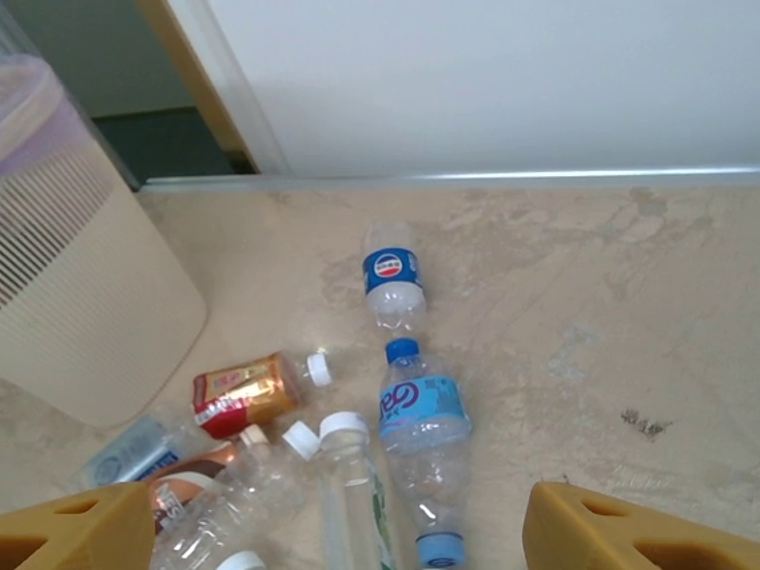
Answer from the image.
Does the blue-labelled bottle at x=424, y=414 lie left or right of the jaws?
right

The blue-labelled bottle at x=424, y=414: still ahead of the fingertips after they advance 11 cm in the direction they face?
yes

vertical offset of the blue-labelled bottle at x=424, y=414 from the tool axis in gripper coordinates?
down 17.8 cm

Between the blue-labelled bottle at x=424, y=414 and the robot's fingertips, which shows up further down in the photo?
the robot's fingertips

